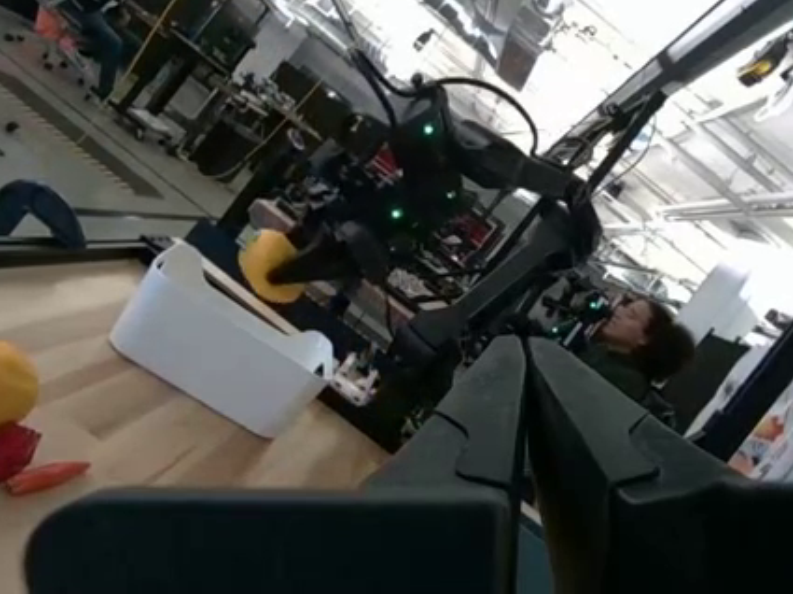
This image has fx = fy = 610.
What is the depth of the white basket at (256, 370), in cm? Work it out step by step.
Physical size ≈ 18.1 cm
Opposite edges: (138, 288), (308, 403)
Size in the image = √((308 − 138)² + (403 − 288)²) = 205 px
Distance from the camera = focal length × physical size ÷ size in the image = 610 × 18.1 ÷ 205 = 53.9 cm
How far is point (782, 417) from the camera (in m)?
3.351
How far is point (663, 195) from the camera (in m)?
5.087
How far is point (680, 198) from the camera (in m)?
5.027
